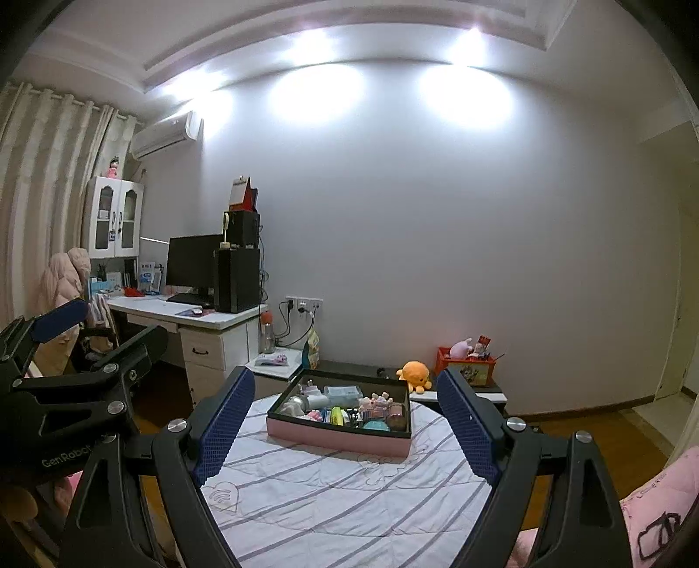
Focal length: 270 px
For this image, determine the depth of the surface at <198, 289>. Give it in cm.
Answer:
170.6 cm
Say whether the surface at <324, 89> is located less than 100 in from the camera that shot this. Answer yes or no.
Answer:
yes
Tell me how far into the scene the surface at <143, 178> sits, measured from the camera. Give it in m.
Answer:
1.860 m
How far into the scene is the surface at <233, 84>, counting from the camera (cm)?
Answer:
157.6 cm
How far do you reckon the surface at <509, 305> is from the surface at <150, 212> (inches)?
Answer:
115.2 in
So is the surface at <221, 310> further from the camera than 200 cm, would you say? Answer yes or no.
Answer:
no
